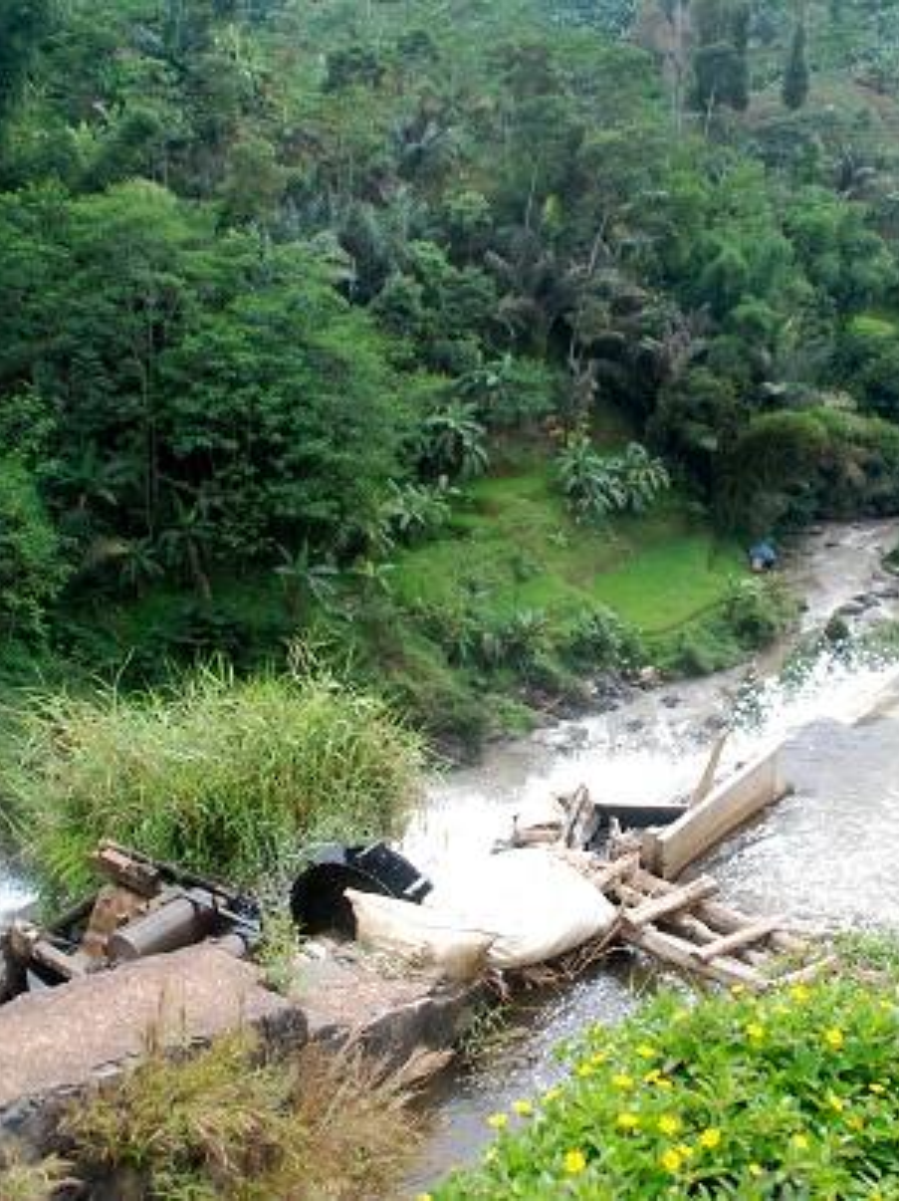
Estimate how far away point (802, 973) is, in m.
4.432
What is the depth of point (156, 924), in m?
4.691
